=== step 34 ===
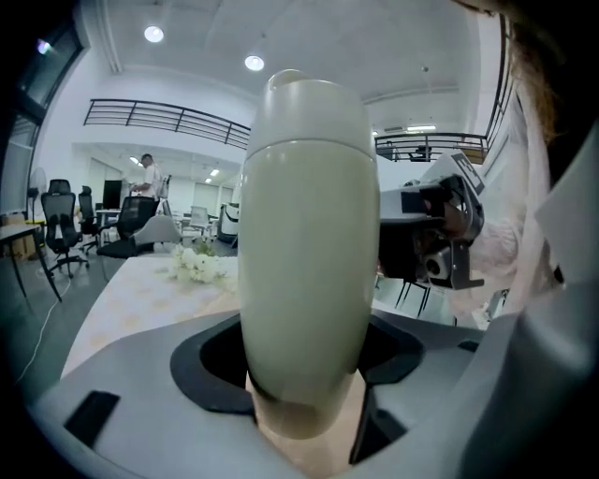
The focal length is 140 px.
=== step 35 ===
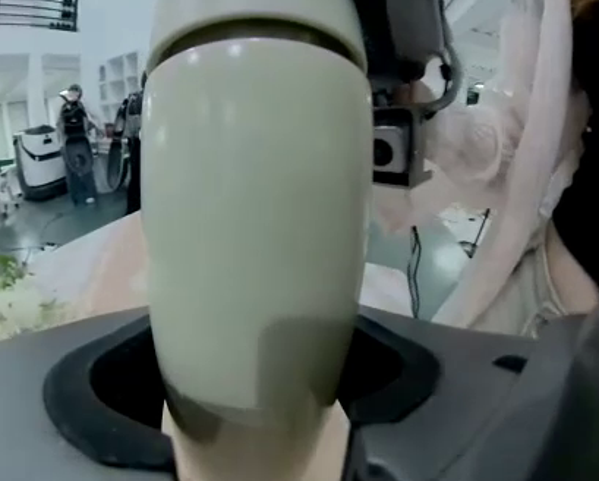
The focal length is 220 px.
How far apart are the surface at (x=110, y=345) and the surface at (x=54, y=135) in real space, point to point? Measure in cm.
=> 383.4
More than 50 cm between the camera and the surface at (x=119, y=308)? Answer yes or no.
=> no
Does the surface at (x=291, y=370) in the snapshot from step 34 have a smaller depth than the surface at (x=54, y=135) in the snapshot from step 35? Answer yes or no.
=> yes
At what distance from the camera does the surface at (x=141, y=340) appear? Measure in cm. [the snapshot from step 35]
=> 13.0
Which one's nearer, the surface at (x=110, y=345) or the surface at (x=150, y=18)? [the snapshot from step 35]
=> surface at (x=110, y=345)
